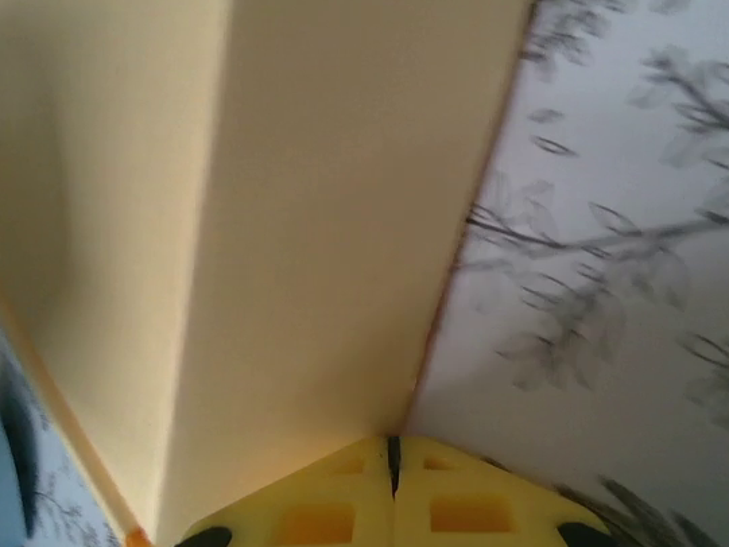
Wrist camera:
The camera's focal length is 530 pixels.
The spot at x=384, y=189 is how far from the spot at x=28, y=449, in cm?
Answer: Straight line: 29.1 cm.
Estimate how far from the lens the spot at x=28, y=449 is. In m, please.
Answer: Estimated at 0.279 m.
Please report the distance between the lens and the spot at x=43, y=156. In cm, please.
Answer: Somewhere near 9.8 cm.
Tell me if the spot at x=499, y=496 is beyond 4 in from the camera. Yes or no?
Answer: no
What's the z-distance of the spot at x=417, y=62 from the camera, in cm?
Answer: I'd say 6.6 cm.
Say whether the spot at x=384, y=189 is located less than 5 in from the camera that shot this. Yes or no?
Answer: yes
